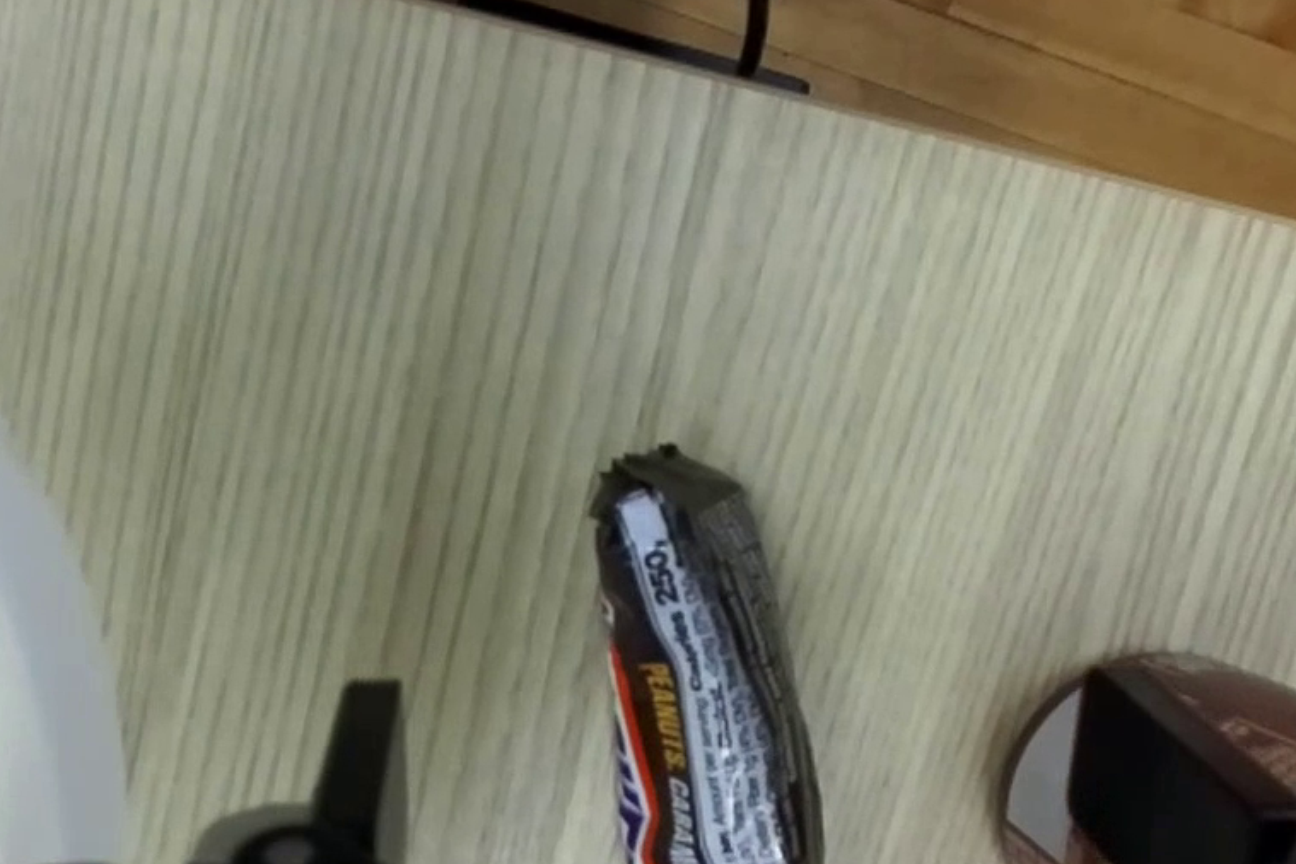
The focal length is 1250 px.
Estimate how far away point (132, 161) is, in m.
0.216
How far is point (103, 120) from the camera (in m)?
0.215
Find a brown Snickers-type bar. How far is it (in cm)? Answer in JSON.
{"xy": [719, 794], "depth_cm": 20.3}
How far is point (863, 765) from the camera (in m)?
0.232
